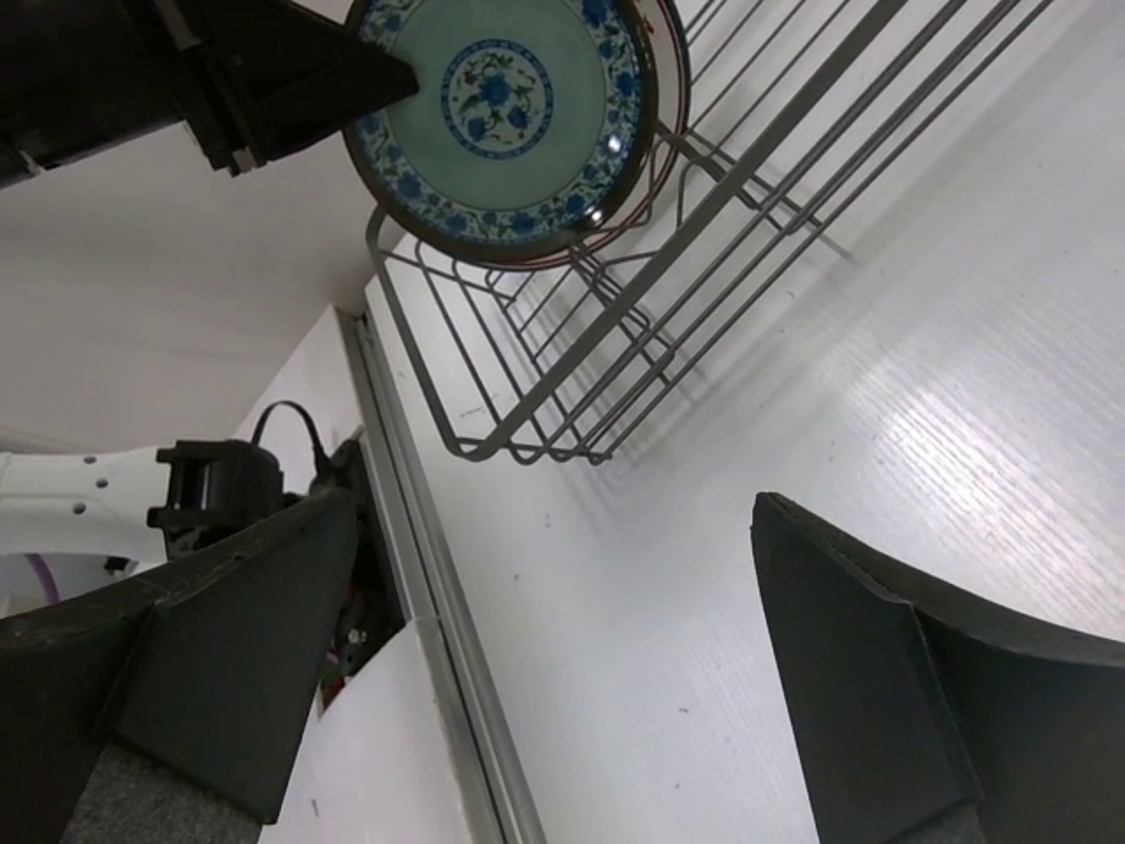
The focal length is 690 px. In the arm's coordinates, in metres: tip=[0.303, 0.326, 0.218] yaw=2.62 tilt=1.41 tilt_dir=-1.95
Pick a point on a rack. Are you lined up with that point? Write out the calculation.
Rack: pixel (814, 92)
Going straight down, the gripper lands at: (879, 636)
Error right in the picture ≈ 0.052 m, after correcting for the viewing angle (in raw pixels, the point is left of the landing spot)
Error up in the picture ≈ 0.174 m
Picture right, in the arm's axes = (cos(yaw), sin(yaw)) = (cos(2.62), sin(2.62)) = (-0.867, 0.498)
Picture up, in the arm's axes = (-sin(yaw), cos(yaw)) = (-0.498, -0.867)
Move = error right × picture right + error up × picture up = 0.052 × (-0.867, 0.498) + 0.174 × (-0.498, -0.867) = (-0.132, -0.125) m
Goal = tip + move = (0.303, 0.326) + (-0.132, -0.125) = (0.171, 0.201) m
Length of the move = √((-0.132)² + (-0.125)²) = 0.182 m
Lined up (within 0.02 m)? 0.182 ≥ 0.02, so no
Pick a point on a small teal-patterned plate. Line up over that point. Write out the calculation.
Small teal-patterned plate: pixel (521, 141)
Going straight down, the gripper lands at: (879, 636)
Error right in the picture ≈ -0.081 m
Error up in the picture ≈ 0.228 m
Picture right, in the arm's axes = (cos(yaw), sin(yaw)) = (cos(2.62), sin(2.62)) = (-0.867, 0.498)
Picture up, in the arm's axes = (-sin(yaw), cos(yaw)) = (-0.498, -0.867)
Move = error right × picture right + error up × picture up = -0.081 × (-0.867, 0.498) + 0.228 × (-0.498, -0.867) = (-0.043, -0.238) m
Goal = tip + move = (0.303, 0.326) + (-0.043, -0.238) = (0.260, 0.088) m
Length of the move = √((-0.043)² + (-0.238)²) = 0.242 m
Lined up before moving (within 0.02 m)? 0.242 ≥ 0.02, so no
